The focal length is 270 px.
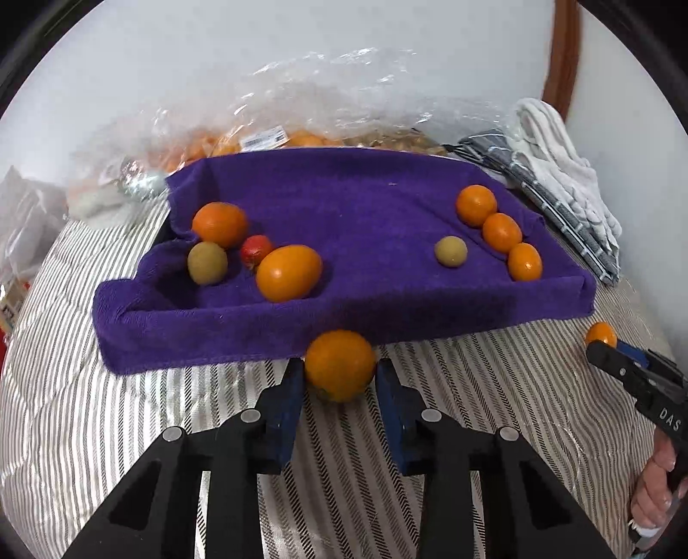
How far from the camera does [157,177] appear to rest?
0.709ft

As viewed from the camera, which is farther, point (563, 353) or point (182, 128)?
point (182, 128)

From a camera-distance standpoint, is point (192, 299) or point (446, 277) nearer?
point (192, 299)

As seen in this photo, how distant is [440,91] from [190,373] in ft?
1.44

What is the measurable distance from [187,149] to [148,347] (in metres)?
0.24

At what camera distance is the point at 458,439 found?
0.212 feet

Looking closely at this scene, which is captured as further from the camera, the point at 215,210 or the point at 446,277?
the point at 446,277

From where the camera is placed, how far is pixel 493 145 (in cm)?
30.8

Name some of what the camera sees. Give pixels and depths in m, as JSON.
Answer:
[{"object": "plastic bag", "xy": [327, 108], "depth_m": 0.289}, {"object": "purple towel", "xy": [344, 301], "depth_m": 0.117}, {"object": "orange", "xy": [340, 366], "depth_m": 0.106}]

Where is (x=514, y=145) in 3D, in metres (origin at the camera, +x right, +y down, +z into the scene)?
(0.290, -0.253, 0.311)

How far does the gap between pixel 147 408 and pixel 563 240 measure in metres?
0.47

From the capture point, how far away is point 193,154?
0.24 meters

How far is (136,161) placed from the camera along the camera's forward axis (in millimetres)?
211

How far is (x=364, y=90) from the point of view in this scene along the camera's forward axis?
0.28m

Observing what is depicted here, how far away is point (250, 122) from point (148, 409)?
1.088 feet

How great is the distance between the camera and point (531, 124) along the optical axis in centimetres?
26.9

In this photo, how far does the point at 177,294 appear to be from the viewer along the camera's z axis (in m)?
0.14

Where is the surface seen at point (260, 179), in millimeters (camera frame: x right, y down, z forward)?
(-78, -117, 234)
